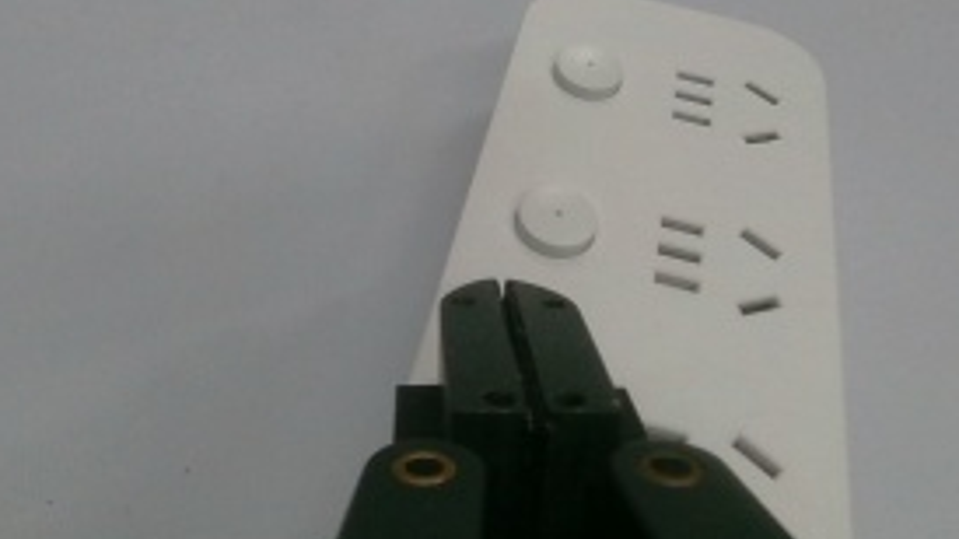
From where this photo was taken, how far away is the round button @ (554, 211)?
~133 millimeters
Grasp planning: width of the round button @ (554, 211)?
~14 millimeters
